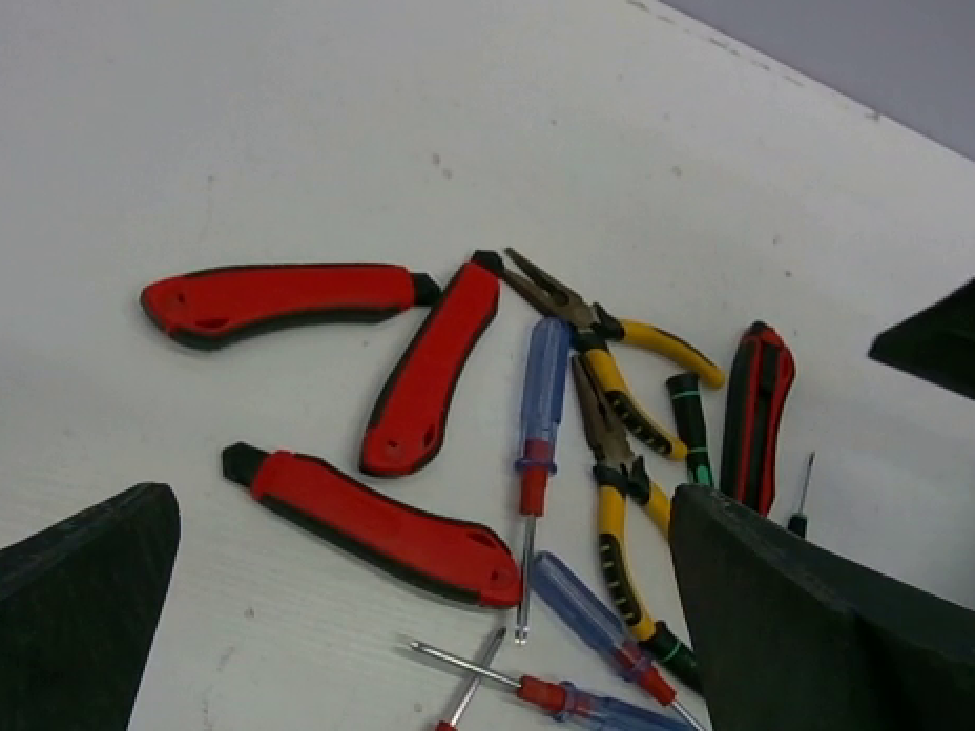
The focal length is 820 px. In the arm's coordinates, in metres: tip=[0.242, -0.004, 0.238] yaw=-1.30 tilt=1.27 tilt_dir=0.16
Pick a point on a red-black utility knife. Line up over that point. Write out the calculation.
Red-black utility knife: pixel (206, 309)
Going straight down, the gripper lands at: (249, 632)
Gap right in the image ~ -0.035 m
Gap up in the image ~ 0.149 m
Image right, in the arm's axes = (cos(yaw), sin(yaw)) = (cos(-1.30), sin(-1.30)) = (0.267, -0.964)
Image up, in the arm's axes = (-sin(yaw), cos(yaw)) = (0.964, 0.267)
Move = gap right * image right + gap up * image up = -0.035 * (0.267, -0.964) + 0.149 * (0.964, 0.267) = (0.134, 0.074) m
Goal = tip + move = (0.242, -0.004) + (0.134, 0.074) = (0.376, 0.070) m
Distance to move = sqrt(0.134**2 + 0.074**2) = 0.153 m
Lined up to begin with (within 0.02 m)? 0.153 >= 0.02, so no
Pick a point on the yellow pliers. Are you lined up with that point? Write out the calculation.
Yellow pliers: pixel (595, 326)
Going straight down, the gripper lands at: (249, 632)
Gap right in the image ~ 0.186 m
Gap up in the image ~ 0.183 m
Image right, in the arm's axes = (cos(yaw), sin(yaw)) = (cos(-1.30), sin(-1.30)) = (0.267, -0.964)
Image up, in the arm's axes = (-sin(yaw), cos(yaw)) = (0.964, 0.267)
Move = gap right * image right + gap up * image up = 0.186 * (0.267, -0.964) + 0.183 * (0.964, 0.267) = (0.226, -0.130) m
Goal = tip + move = (0.242, -0.004) + (0.226, -0.130) = (0.468, -0.134) m
Distance to move = sqrt(0.226**2 + (-0.130)**2) = 0.261 m
Lined up (within 0.02 m)? 0.261 >= 0.02, so no
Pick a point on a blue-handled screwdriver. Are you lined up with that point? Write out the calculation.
Blue-handled screwdriver: pixel (547, 351)
Going straight down, the gripper lands at: (249, 632)
Gap right in the image ~ 0.151 m
Gap up in the image ~ 0.158 m
Image right, in the arm's axes = (cos(yaw), sin(yaw)) = (cos(-1.30), sin(-1.30)) = (0.267, -0.964)
Image up, in the arm's axes = (-sin(yaw), cos(yaw)) = (0.964, 0.267)
Move = gap right * image right + gap up * image up = 0.151 * (0.267, -0.964) + 0.158 * (0.964, 0.267) = (0.193, -0.103) m
Goal = tip + move = (0.242, -0.004) + (0.193, -0.103) = (0.435, -0.107) m
Distance to move = sqrt(0.193**2 + (-0.103)**2) = 0.219 m
Lined up (within 0.02 m)? 0.219 >= 0.02, so no
